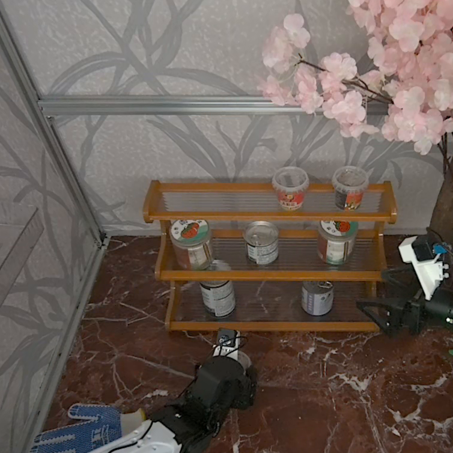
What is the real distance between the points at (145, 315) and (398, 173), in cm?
72.5
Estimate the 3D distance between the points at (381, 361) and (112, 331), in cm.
62.9
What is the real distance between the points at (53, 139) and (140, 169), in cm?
19.9
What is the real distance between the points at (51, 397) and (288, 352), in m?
0.518
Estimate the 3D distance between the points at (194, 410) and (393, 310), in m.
0.333
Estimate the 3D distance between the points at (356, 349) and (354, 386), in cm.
9.4
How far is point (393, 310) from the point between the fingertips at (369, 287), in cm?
10.2
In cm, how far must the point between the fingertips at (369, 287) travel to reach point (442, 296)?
12.3
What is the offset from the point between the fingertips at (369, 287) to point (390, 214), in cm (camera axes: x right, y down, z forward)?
6.2, -13.6, 11.3
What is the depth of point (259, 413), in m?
0.908
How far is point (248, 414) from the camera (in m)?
0.904
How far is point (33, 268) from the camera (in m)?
0.981
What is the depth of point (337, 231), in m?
0.909
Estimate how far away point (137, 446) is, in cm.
55.3
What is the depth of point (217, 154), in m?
1.083
